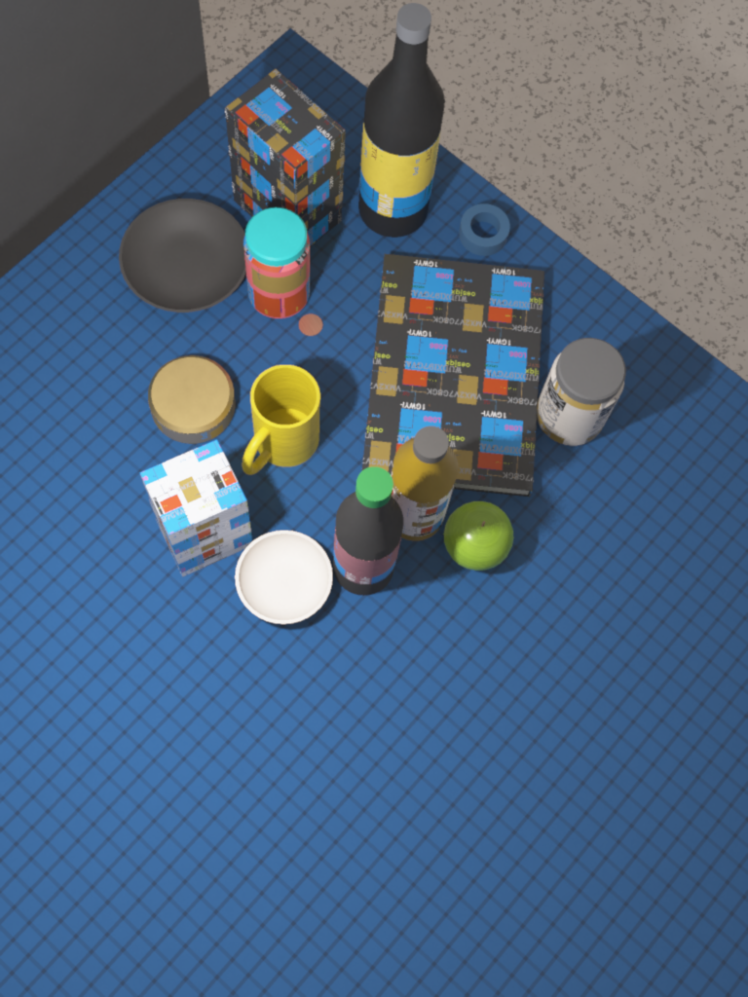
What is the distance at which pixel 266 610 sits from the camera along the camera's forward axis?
1.245 m

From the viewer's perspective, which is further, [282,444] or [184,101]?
[184,101]

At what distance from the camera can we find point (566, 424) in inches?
50.39

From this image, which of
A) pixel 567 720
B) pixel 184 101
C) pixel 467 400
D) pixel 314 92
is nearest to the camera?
pixel 567 720

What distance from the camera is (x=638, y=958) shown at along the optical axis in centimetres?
116.3

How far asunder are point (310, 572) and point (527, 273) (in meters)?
0.398

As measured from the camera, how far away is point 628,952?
1.164m

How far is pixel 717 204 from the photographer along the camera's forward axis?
246.3 cm

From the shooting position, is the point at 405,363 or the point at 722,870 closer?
the point at 722,870

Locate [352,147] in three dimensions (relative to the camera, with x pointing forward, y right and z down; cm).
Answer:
(143.7, -2.4, -38.7)

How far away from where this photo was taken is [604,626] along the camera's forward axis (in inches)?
49.82

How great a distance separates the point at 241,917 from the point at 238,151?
735 millimetres

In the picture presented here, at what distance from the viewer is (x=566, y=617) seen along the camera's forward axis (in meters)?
1.266

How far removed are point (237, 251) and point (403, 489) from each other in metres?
0.364

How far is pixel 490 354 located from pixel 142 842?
587 millimetres

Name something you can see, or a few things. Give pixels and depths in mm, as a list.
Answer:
- jar (580, 391): 1223 mm

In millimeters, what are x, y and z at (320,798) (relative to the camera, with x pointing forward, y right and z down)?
(1197, -49, 276)

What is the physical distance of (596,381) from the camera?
1.227m
